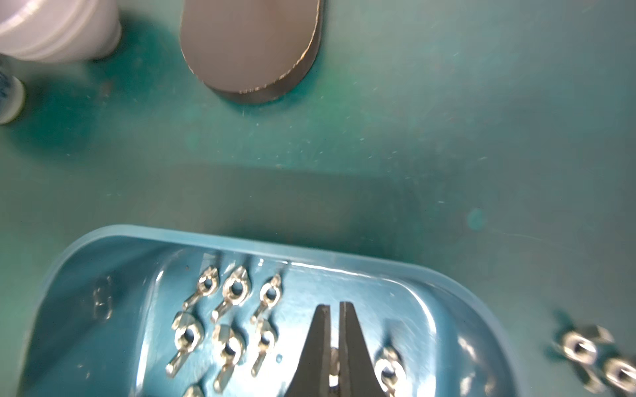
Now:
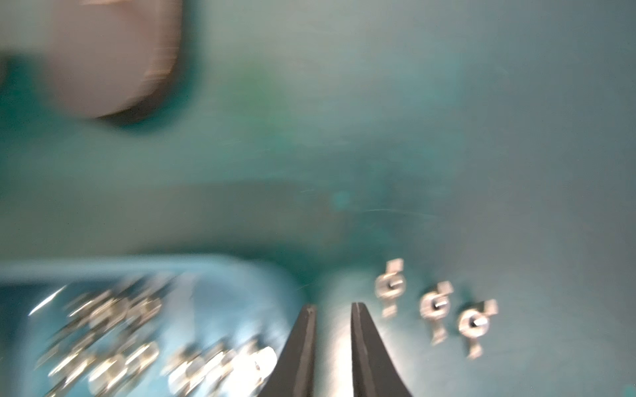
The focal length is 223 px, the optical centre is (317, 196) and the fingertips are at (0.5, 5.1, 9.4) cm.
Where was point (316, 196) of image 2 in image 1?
[449, 209]
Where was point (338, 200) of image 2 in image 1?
[474, 218]
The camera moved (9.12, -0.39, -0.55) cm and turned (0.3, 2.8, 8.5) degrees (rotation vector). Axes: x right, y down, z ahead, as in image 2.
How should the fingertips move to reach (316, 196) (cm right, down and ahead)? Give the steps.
Same point in image 1: (449, 209)
Lens distortion: small
With the camera's turn undone = (449, 209) rotated by (-0.3, -2.8, -8.5) degrees = (435, 191)
Parallax in x = 435 - 316 = 119 px
Pixels from centre = 435 - 317 = 118 px
Depth = (focal length * move right - pixels from centre * move ahead) / parallax = (223 * 9.12 - 118 * (-0.55)) / 119 = (2033.76 - (-64.9)) / 119 = 2098.66 / 119 = 17.6 cm
Right of the camera = (x - centre x) * depth / focal length = (316 - 317) * 17.6 / 223 = -0.1 cm
Down from the camera = (y - centre y) * depth / focal length = (196 - 196) * 17.6 / 223 = 0.0 cm
Offset = (right, down, depth) - fingertips = (-0.1, 0.0, 17.6) - (0.5, 5.1, 9.4) = (-0.6, -5.1, 8.2) cm
If I closed now, would that point be between the fingertips? no
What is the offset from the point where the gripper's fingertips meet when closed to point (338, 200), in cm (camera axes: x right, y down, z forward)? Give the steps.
Same point in image 1: (474, 218)
Lens distortion: small
With the camera's turn undone = (474, 218) rotated by (-0.3, -2.8, -8.5) degrees = (460, 197)
Parallax in x = 460 - 338 = 122 px
Pixels from centre = 460 - 317 = 143 px
Depth = (focal length * move right - pixels from centre * move ahead) / parallax = (223 * 9.12 - 143 * (-0.55)) / 122 = (2033.76 - (-78.65)) / 122 = 2112.41 / 122 = 17.3 cm
Right of the camera = (x - centre x) * depth / focal length = (338 - 317) * 17.3 / 223 = 1.6 cm
Down from the camera = (y - centre y) * depth / focal length = (200 - 196) * 17.3 / 223 = 0.3 cm
Offset = (right, down, depth) - fingertips = (1.6, 0.3, 17.3) - (0.5, 5.1, 9.4) = (1.1, -4.8, 7.9) cm
If I closed now, would that point be between the fingertips? no
